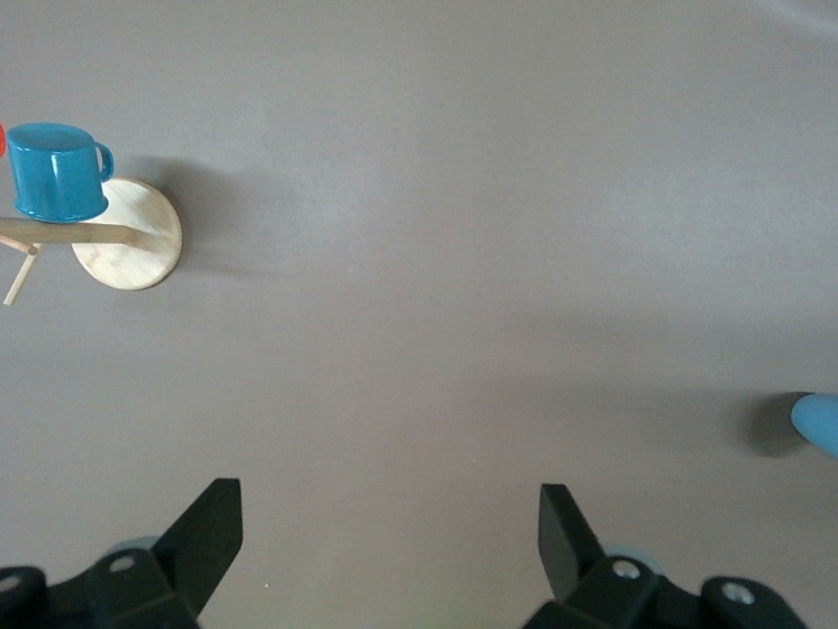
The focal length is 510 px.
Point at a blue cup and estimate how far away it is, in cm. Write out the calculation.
Location: (56, 171)
Edge pixels: (60, 125), (60, 222)
Size in the image = 222 - 125 = 97 px
Physical size: about 8.9 cm
Depth = focal length * physical size / size in the image = 510 * 8.9 / 97 = 46.8 cm
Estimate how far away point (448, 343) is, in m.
0.62
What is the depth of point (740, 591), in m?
0.10
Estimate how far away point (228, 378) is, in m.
0.63
